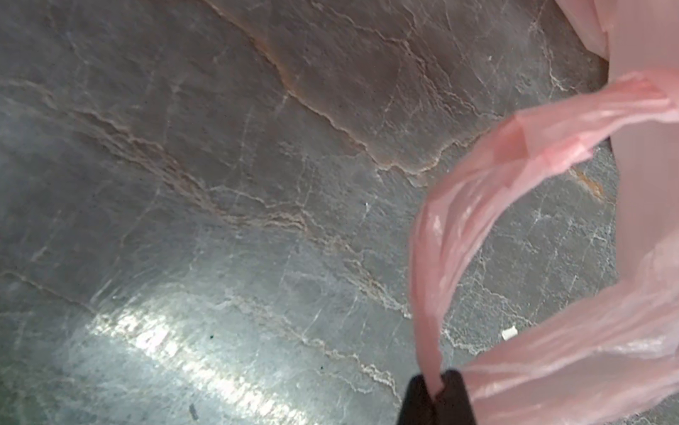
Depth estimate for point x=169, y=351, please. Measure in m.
0.168m
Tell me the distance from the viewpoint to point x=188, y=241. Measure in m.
0.161m
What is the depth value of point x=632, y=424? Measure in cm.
26.5cm
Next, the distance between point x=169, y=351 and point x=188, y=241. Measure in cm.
3.2cm
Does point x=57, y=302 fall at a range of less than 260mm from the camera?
Yes
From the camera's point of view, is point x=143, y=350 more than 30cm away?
No
